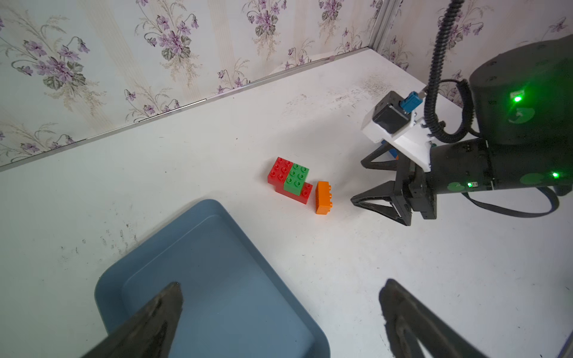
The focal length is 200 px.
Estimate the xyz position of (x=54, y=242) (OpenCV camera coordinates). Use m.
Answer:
(-0.370, 0.102, 0.326)

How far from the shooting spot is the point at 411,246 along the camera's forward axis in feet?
1.125

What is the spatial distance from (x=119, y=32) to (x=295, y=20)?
1.379ft

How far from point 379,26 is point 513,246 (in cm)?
70.7

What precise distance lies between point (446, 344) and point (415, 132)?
215mm

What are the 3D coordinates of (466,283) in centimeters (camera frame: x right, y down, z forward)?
(28.7, 15.8, 31.5)

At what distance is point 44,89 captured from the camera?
1.252 feet

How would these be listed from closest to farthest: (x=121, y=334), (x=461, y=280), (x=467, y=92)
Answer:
(x=121, y=334)
(x=467, y=92)
(x=461, y=280)

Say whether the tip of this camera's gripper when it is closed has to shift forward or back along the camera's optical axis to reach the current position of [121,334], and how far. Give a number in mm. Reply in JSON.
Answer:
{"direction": "back", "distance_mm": 31}

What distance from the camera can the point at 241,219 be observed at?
1.173 feet

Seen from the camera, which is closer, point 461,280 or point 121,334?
point 121,334

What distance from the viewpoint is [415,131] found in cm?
22.6

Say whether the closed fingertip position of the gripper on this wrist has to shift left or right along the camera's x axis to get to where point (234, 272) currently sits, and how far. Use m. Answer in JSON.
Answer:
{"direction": "left", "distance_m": 0.075}

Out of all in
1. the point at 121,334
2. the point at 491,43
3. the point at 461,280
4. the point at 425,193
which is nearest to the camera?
the point at 121,334

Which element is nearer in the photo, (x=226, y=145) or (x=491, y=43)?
(x=226, y=145)

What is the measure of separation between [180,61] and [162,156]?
0.221m

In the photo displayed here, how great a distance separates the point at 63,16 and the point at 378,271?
65.5 centimetres

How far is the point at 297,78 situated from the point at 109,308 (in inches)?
23.82

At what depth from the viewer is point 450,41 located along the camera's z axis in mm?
577

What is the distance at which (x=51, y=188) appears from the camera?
37.7 cm

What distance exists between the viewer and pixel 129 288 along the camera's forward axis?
29.4 cm

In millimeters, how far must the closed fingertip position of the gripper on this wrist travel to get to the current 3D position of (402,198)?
224

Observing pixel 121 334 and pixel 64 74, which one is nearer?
pixel 121 334

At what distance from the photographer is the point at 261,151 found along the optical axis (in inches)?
17.43

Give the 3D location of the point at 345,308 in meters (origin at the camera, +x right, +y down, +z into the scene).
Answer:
(0.091, 0.179, 0.292)

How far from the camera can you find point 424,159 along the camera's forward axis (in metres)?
0.233

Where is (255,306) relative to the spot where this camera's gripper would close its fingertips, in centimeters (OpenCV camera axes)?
(-3.9, 12.4, 19.3)
